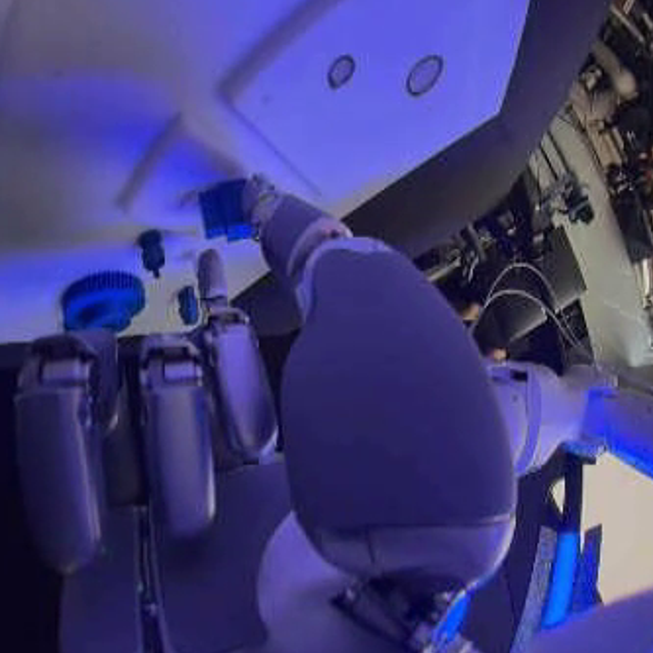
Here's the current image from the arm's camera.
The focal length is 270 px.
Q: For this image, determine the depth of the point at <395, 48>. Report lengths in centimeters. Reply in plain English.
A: From where the picture was taken, the point at <395, 48> is about 8.8 cm away.
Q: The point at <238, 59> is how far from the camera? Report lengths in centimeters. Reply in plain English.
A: Relative to the camera, the point at <238, 59> sits at a depth of 7.3 cm.
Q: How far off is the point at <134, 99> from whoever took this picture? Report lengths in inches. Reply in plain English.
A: The depth of the point at <134, 99> is 2.4 in.
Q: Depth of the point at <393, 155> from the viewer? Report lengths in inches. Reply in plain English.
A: The camera is separated from the point at <393, 155> by 6.7 in.
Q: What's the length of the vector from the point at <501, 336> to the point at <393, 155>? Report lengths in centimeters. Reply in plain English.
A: The actual distance between the point at <501, 336> and the point at <393, 155> is close to 138.3 cm.
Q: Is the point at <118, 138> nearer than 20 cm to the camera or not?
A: yes
